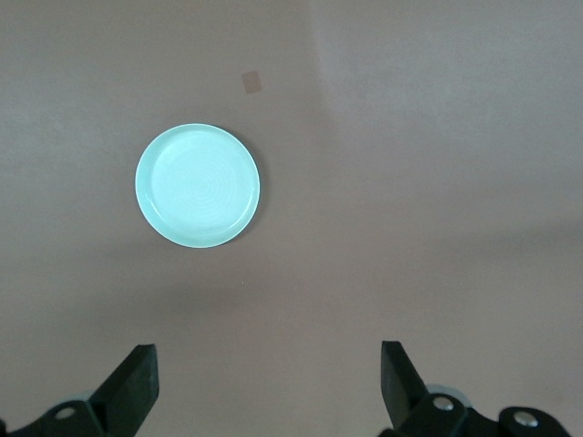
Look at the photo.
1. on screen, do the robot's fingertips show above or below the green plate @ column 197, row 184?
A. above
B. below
B. below
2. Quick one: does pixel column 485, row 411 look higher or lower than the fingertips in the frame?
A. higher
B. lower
B. lower
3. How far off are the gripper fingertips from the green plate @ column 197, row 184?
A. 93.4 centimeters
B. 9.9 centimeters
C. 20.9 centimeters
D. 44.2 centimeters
D. 44.2 centimeters
